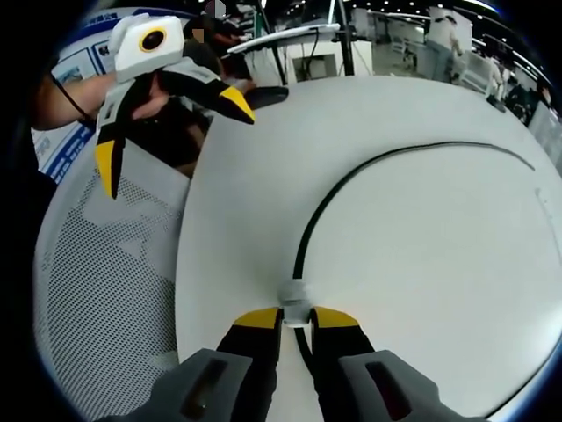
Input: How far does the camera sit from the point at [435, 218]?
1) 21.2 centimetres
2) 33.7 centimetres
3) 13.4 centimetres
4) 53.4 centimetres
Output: 3) 13.4 centimetres
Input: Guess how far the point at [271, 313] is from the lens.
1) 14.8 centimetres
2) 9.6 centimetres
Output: 2) 9.6 centimetres
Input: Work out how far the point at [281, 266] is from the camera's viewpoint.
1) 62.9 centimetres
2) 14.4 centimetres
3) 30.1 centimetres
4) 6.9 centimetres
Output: 2) 14.4 centimetres
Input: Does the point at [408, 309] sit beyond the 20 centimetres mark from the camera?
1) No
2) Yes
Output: 1) No
